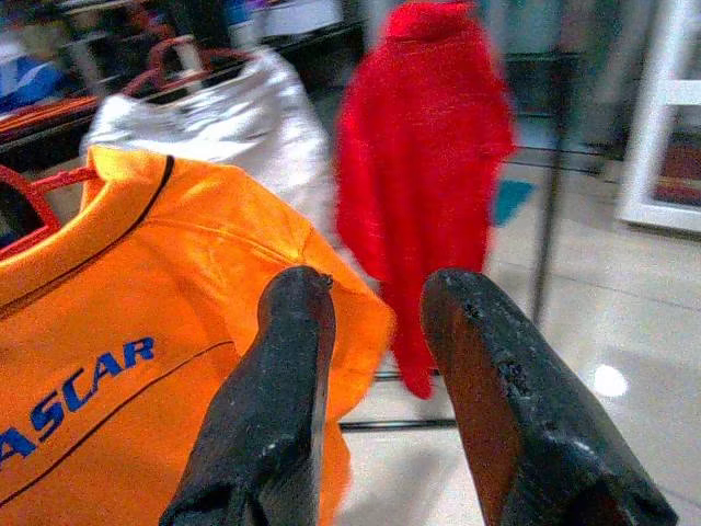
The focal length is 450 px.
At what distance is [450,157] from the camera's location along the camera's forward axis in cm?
65.1

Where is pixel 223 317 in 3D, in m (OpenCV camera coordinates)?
(-0.099, 0.047, 0.349)

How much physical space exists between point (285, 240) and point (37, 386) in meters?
0.192

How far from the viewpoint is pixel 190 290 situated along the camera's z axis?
1.125 feet

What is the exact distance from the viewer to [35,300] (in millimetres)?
269

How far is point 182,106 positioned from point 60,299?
46.5 cm

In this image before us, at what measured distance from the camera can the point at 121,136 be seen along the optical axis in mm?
631

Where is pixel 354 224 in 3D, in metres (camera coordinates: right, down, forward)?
(0.005, -0.045, 0.601)

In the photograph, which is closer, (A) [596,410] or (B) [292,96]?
(A) [596,410]

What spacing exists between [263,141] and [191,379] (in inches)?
18.70

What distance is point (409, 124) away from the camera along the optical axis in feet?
1.918

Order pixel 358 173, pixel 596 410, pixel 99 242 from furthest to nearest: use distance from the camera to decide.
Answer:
pixel 358 173
pixel 99 242
pixel 596 410

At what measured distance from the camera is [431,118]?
60.4cm

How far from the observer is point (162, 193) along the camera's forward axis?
30.3 centimetres

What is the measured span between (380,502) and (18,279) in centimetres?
75.7

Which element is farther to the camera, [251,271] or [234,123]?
[234,123]

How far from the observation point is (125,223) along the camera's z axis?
11.48 inches

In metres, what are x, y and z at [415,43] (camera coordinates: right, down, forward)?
(0.082, -0.268, 0.553)

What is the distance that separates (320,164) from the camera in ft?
2.554

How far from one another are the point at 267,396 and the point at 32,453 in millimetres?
323

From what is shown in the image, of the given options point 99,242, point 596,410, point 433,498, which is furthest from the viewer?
point 433,498

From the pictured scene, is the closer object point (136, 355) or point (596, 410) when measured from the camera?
point (596, 410)

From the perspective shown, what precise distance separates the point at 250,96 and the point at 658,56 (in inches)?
39.40
